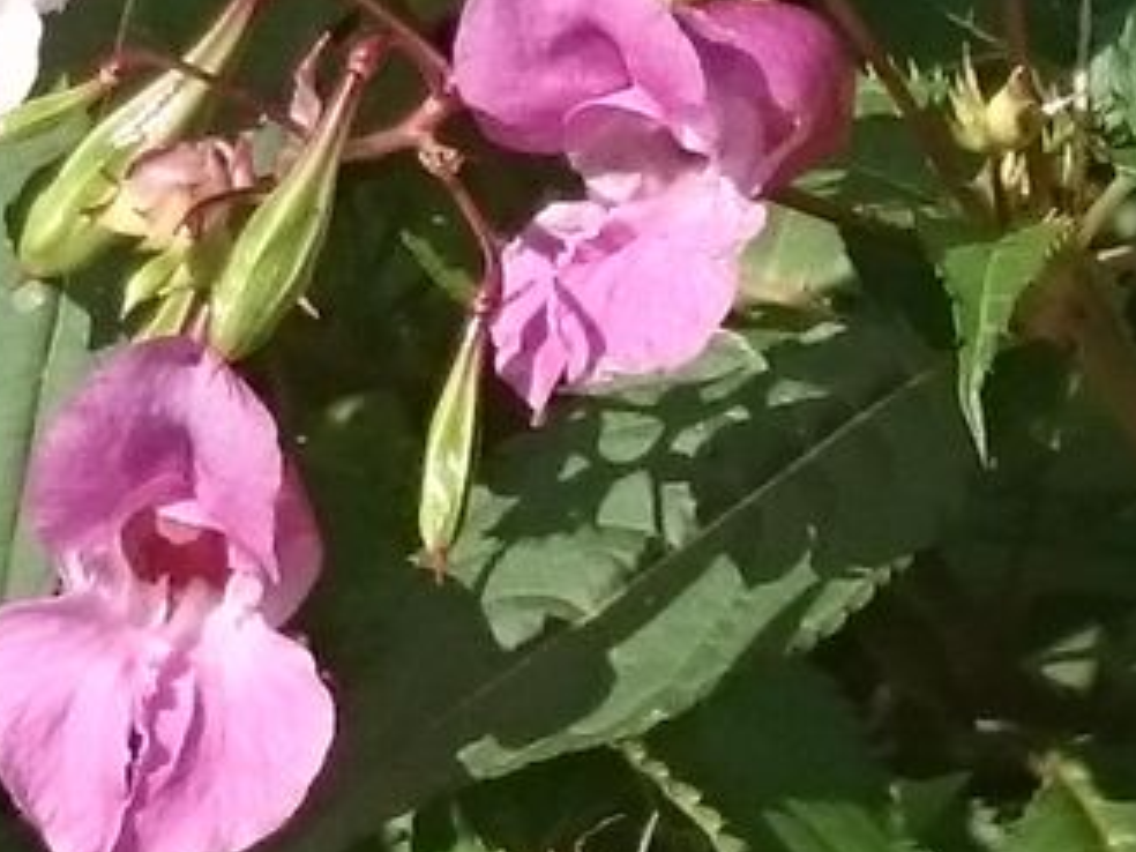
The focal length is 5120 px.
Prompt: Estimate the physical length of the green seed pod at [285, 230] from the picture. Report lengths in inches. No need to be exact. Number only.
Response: 1

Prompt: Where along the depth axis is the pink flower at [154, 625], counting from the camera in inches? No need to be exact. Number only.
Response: 14

